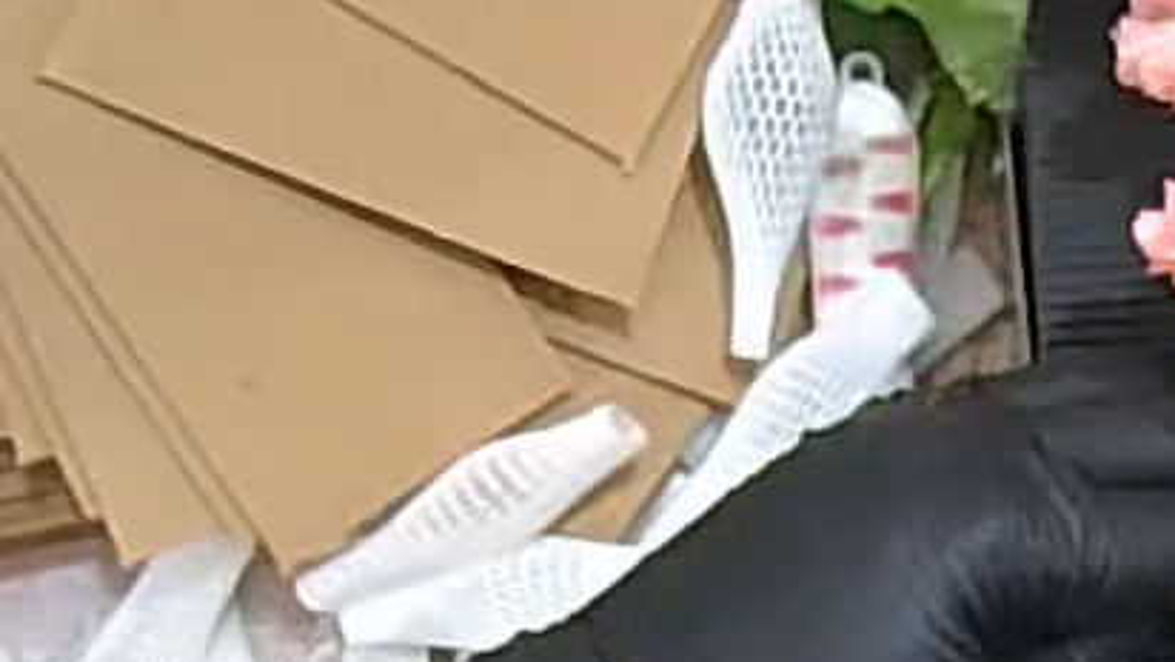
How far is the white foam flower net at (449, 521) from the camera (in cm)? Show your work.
Edge pixels: (297, 597), (640, 426)
Real size ≈ 8.9 cm
Size in the image = sqrt((640 - 297)^2 + (597 - 426)^2) = 383 px
Focal length ≈ 1990 px
Distance = focal length * real size / size in the image = 1990 * 8.9 / 383 = 46.2 cm
